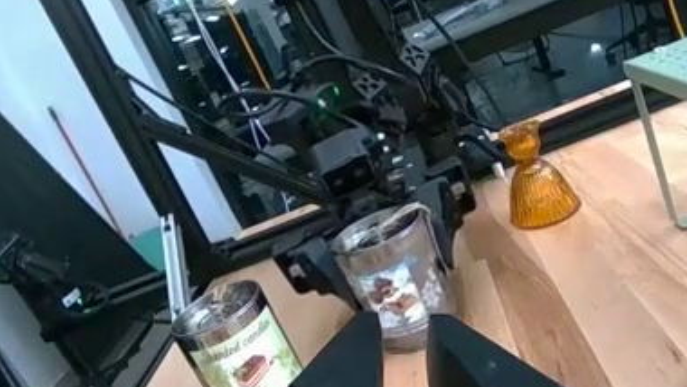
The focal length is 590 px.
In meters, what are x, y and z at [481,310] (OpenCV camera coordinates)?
(0.110, 0.093, 0.460)

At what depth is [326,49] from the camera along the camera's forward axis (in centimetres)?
60.0

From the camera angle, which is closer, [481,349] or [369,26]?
[481,349]

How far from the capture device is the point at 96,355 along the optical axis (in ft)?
8.159

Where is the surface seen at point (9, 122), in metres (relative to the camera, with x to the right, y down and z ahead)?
(-1.699, -0.360, 3.048)

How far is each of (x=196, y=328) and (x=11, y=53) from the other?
318.8 cm

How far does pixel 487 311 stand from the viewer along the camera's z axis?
454 mm

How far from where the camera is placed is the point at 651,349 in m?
0.339

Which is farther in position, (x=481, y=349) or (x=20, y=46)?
(x=20, y=46)

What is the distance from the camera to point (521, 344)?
0.397 meters

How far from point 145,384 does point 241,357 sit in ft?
0.756

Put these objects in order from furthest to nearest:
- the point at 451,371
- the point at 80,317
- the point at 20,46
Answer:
the point at 20,46 > the point at 80,317 > the point at 451,371

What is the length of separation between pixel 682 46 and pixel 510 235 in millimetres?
222

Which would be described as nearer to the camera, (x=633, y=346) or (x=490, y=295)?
(x=633, y=346)

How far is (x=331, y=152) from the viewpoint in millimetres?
499

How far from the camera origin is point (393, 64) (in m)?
0.672

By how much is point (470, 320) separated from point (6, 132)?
10.193ft

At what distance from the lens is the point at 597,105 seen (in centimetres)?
76.6

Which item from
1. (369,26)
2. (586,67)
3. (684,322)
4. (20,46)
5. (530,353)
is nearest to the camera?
(684,322)

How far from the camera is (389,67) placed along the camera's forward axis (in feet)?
2.213

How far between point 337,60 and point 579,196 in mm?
275

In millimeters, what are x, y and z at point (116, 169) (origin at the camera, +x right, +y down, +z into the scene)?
(-1328, -138, 3486)

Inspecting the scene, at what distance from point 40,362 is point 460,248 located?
2.664m
